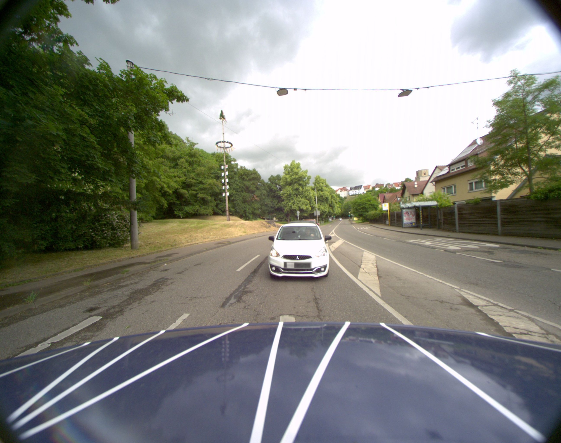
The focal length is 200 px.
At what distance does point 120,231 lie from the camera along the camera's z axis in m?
11.1

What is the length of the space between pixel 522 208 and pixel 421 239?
16.0 ft

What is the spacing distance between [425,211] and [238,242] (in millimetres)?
19865

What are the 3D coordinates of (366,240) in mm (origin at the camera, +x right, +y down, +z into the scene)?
(6435, 1272, 14860)

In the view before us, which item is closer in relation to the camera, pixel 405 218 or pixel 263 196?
pixel 405 218

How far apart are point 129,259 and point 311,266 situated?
8.51 metres

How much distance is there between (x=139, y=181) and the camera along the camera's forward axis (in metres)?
8.68

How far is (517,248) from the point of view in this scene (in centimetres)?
862

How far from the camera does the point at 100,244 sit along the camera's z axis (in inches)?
382

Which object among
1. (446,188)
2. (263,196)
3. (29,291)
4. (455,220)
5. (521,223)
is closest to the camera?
(29,291)

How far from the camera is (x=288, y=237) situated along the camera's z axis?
784 cm

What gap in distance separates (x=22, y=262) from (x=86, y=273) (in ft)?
6.99

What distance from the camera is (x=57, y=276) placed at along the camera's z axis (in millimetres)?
6234

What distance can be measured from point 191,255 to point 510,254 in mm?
13696

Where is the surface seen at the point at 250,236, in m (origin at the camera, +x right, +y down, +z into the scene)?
(-3.09, 1.33, 19.92)

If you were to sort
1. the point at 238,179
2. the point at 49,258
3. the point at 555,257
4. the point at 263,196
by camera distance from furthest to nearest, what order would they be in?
the point at 263,196 → the point at 238,179 → the point at 49,258 → the point at 555,257

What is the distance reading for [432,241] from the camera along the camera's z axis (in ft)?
40.3

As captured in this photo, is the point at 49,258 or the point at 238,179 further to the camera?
the point at 238,179

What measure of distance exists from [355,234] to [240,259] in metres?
14.8

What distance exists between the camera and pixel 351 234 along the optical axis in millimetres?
21224

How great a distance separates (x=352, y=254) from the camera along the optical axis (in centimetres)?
928

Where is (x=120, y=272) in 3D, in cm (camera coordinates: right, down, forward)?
(-551, 168, 675)

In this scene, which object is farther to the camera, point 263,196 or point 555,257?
point 263,196
